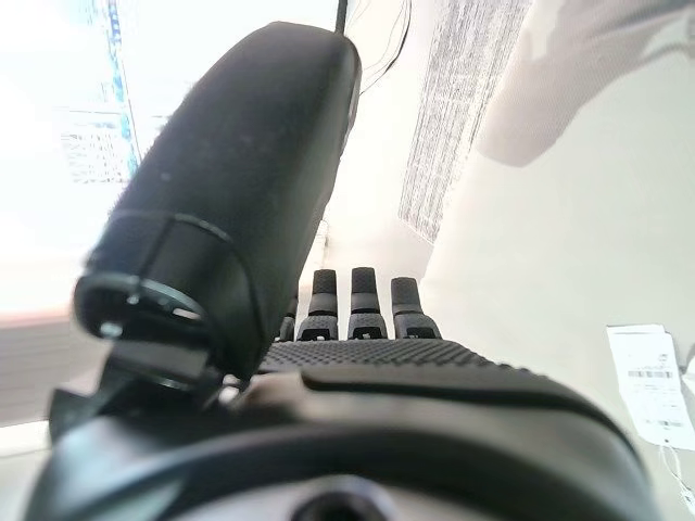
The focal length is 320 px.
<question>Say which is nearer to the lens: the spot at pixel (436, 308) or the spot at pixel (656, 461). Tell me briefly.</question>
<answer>That's the spot at pixel (656, 461).</answer>
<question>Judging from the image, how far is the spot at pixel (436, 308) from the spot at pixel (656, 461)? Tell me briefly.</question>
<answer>roughly 37.5 centimetres</answer>
